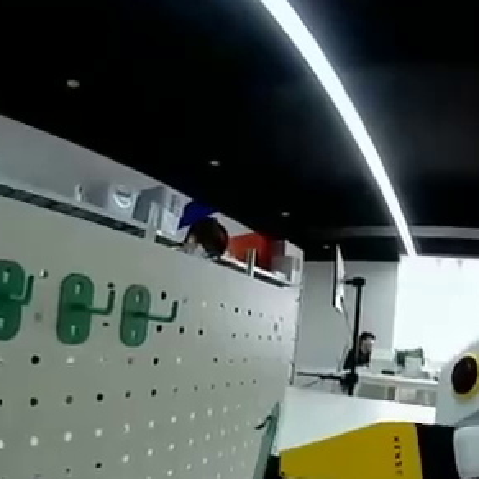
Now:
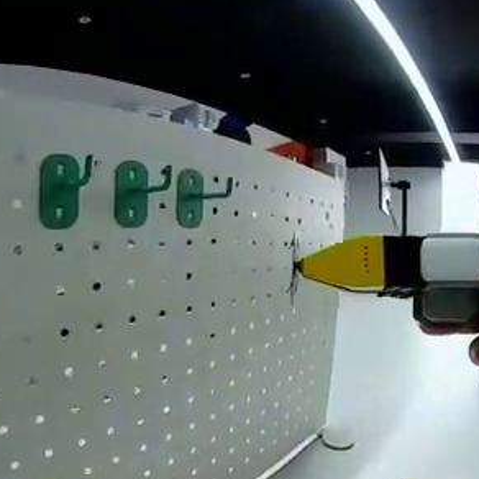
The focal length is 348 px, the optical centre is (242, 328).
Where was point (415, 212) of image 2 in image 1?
[368, 309]
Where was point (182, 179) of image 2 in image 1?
[129, 296]
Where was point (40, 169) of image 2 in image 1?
out of view
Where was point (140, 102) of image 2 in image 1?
[109, 179]
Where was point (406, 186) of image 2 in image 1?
[360, 282]
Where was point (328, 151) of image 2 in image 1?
[288, 244]
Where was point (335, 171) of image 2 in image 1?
[292, 265]
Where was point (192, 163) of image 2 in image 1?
[141, 278]
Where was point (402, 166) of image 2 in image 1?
[359, 260]
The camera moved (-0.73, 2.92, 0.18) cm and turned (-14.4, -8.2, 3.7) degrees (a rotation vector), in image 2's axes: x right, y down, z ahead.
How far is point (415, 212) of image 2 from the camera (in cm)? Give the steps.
Same point in image 1: (368, 309)
Lens distortion: too large to triangulate
Depth ~ 479.3 cm
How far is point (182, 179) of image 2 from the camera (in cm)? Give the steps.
Same point in image 1: (129, 296)
Lens distortion: too large to triangulate
Depth ~ 23.6 cm
